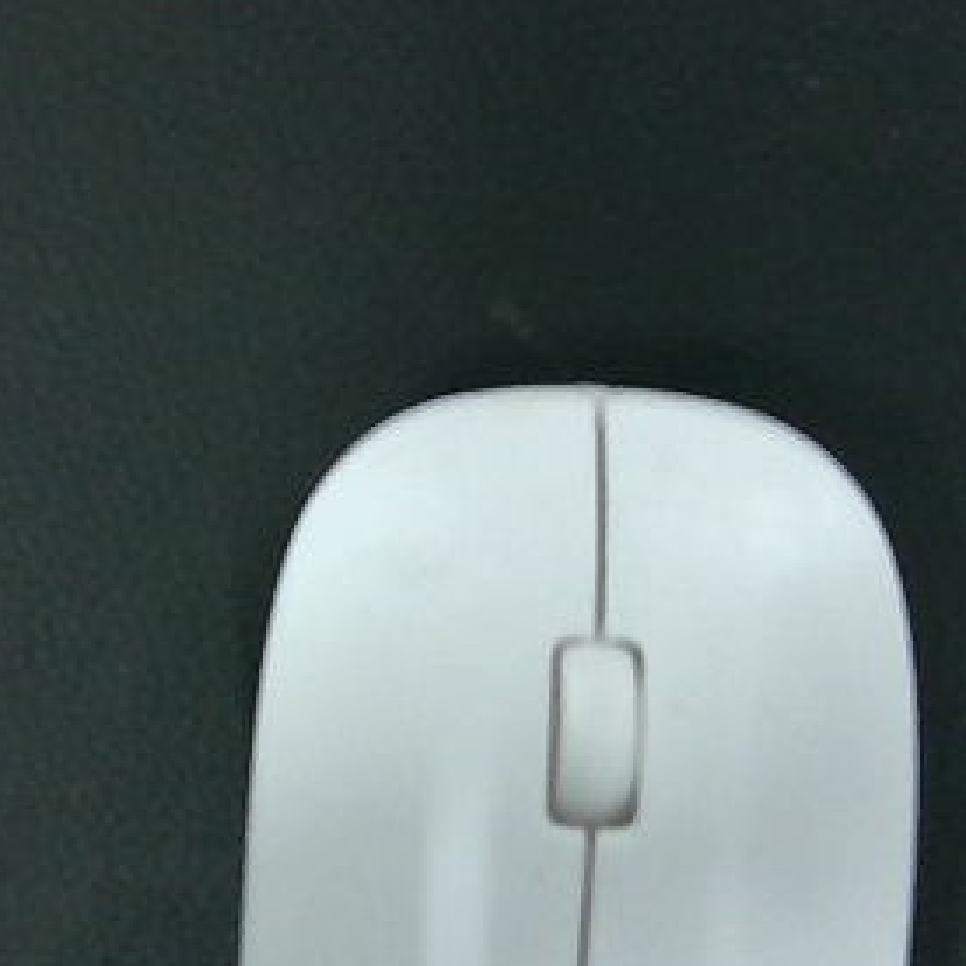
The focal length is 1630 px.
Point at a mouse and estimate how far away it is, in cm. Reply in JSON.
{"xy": [579, 869], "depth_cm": 13.6}
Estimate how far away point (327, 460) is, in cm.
15.2
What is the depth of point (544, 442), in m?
0.14
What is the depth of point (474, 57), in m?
0.14
